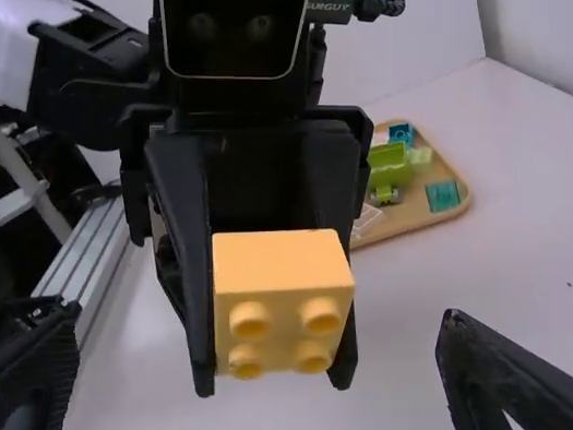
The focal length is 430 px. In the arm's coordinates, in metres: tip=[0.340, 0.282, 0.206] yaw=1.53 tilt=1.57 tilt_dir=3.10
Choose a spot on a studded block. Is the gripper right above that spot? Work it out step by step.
Studded block: at (283, 299)
Where the gripper would land: (255, 335)
Error right in the picture ≈ 0.008 m
Error up in the picture ≈ 0.004 m
Picture right, in the arm's axes = (cos(yaw), sin(yaw)) = (cos(1.53), sin(1.53)) = (0.041, 0.999)
Picture up, in the arm's axes = (-sin(yaw), cos(yaw)) = (-0.999, 0.041)
Move = error right × picture right + error up × picture up = 0.008 × (0.041, 0.999) + 0.004 × (-0.999, 0.041) = (-0.004, 0.008) m
New position = tip + move = (0.340, 0.282) + (-0.004, 0.008) = (0.336, 0.290) m
Distance to move = √((-0.004)² + 0.008²) = 0.009 m
Lined up (within 0.02 m)? 0.009 < 0.02, so yes
